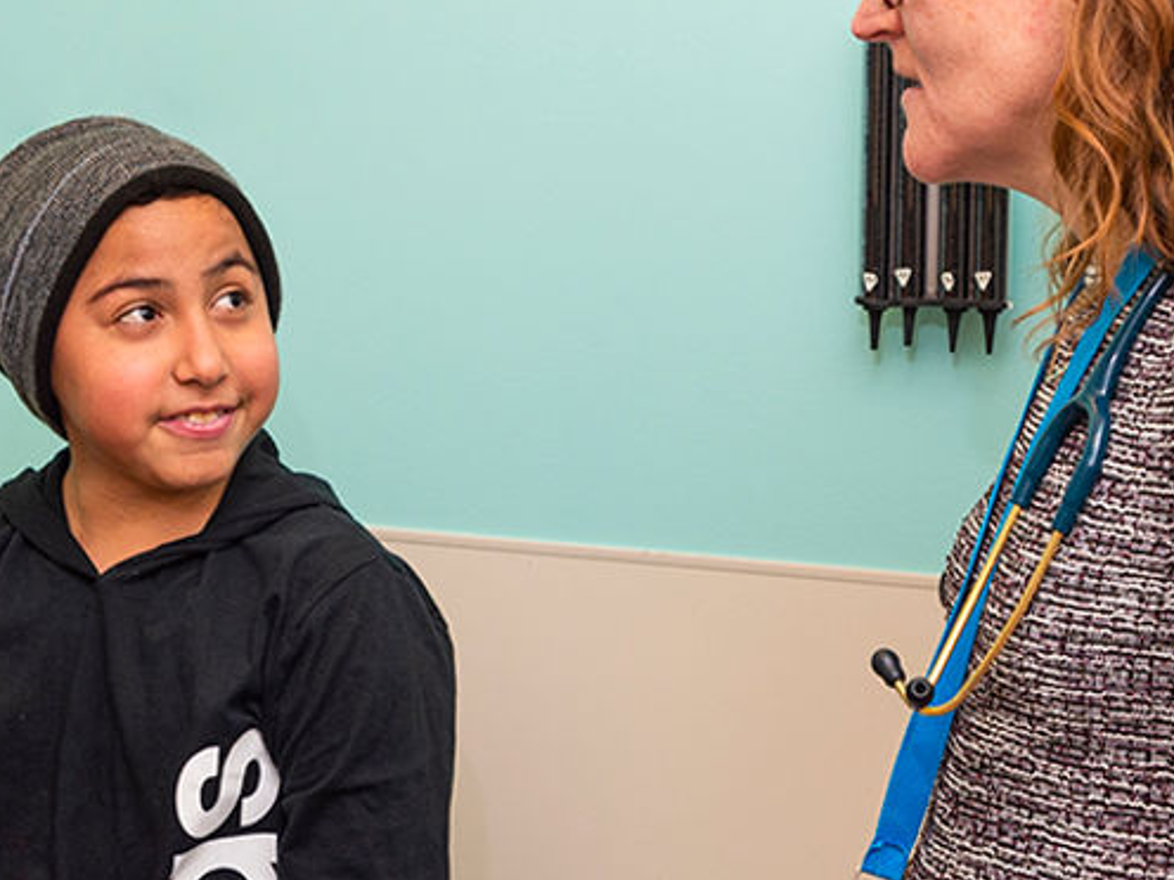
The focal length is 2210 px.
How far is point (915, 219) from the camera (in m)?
1.952
